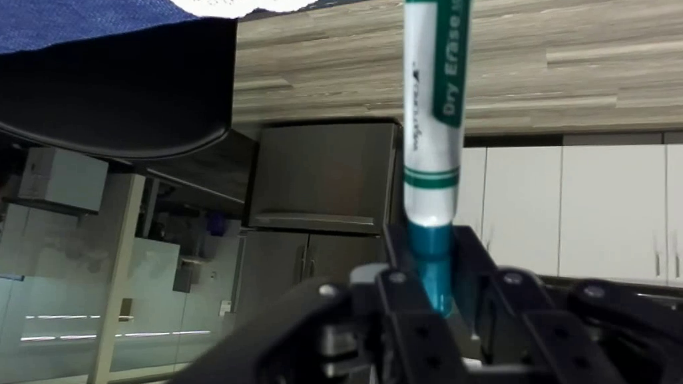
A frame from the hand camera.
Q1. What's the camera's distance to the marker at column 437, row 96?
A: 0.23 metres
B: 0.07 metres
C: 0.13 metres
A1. C

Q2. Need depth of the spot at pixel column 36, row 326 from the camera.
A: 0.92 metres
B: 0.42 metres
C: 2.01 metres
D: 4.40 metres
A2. D

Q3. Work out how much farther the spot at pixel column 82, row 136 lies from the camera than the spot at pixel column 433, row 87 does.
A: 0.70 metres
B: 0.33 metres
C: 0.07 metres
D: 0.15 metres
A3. A

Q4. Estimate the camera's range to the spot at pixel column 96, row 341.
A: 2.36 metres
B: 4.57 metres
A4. B

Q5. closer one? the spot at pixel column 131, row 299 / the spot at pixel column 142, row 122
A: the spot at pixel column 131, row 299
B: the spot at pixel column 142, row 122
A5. B

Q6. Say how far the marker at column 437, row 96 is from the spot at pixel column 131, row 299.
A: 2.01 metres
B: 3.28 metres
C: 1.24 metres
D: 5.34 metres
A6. D

